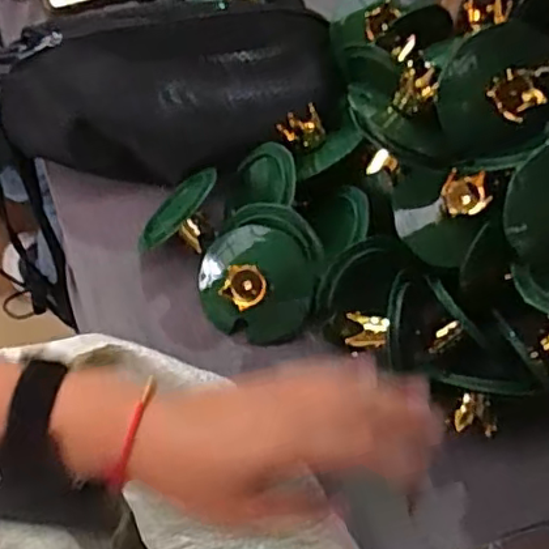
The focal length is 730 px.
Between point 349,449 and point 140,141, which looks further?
point 140,141

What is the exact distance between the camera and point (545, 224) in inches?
19.26

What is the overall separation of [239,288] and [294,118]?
140 millimetres

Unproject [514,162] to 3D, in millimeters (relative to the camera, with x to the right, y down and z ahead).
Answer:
(139, -65, 456)

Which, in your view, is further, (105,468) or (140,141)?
(140,141)

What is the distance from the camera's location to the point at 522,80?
463mm

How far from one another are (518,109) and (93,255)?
30.1cm

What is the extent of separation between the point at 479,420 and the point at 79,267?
0.965 ft

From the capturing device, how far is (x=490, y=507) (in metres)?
0.450

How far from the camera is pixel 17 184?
76.6 centimetres

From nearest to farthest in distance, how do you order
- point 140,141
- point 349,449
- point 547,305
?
1. point 349,449
2. point 547,305
3. point 140,141

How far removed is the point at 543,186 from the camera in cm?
48.8

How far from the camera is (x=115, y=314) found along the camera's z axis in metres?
0.515

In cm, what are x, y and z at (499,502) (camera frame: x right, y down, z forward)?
(13.2, 13.6, 45.3)

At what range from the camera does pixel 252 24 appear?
1.879ft

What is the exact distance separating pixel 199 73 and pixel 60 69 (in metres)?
0.106

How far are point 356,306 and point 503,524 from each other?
0.154 meters

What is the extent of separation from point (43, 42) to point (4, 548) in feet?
1.236

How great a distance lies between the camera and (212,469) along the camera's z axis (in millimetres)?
342

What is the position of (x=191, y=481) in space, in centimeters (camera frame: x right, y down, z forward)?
(-4.0, 9.9, 34.7)

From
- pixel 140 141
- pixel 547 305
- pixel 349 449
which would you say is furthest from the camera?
pixel 140 141

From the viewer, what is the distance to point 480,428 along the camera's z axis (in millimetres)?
458

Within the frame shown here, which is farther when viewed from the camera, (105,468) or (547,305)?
(547,305)
